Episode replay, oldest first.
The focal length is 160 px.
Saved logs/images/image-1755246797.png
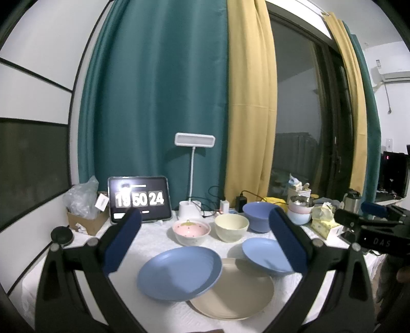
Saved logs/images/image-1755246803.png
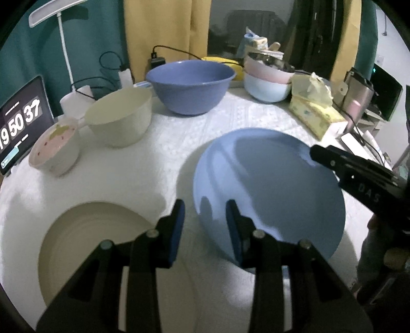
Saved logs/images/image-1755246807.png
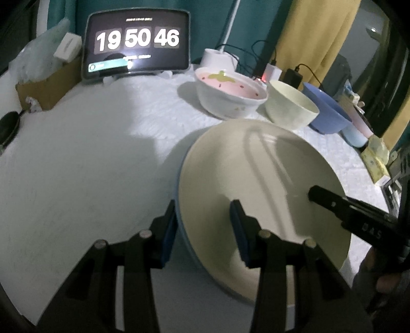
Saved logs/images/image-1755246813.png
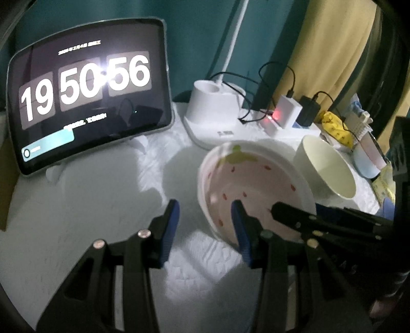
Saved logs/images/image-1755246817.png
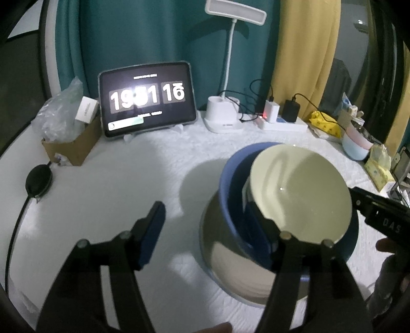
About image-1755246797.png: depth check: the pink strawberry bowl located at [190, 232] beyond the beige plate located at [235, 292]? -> Yes
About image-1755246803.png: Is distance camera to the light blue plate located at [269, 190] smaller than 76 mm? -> No
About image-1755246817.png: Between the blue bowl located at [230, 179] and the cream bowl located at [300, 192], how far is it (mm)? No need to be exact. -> Approximately 97 mm
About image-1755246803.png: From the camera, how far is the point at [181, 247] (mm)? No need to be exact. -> Approximately 144 mm
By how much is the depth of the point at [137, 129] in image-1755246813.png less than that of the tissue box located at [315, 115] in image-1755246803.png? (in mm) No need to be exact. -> 52 mm
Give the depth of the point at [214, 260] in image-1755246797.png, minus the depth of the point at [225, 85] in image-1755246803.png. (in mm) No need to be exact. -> 78 mm
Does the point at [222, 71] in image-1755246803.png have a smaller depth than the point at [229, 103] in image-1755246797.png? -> Yes
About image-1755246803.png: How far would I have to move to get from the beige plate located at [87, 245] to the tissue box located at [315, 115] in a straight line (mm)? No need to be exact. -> Approximately 421 mm
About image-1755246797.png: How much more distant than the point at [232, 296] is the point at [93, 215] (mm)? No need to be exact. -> Approximately 145 mm
